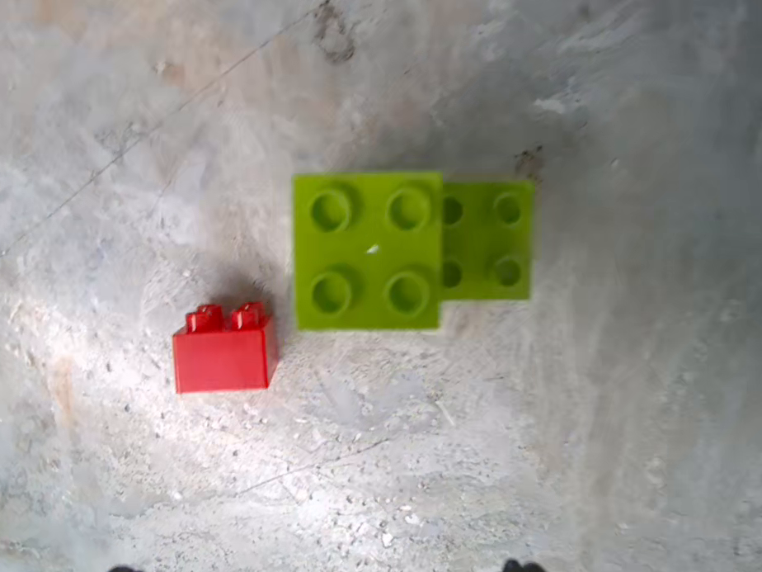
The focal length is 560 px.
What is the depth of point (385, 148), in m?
0.211
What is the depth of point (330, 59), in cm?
20.8
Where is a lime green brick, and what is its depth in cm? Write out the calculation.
Location: (366, 219)
Edge pixels: (294, 252), (441, 250)
Size in the image = √((441 - 294)² + (252 - 250)²) = 147 px
True size ≈ 3.8 cm
Distance = focal length × true size / size in the image = 560 × 3.8 / 147 = 14.5 cm
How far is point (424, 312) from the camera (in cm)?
14.6
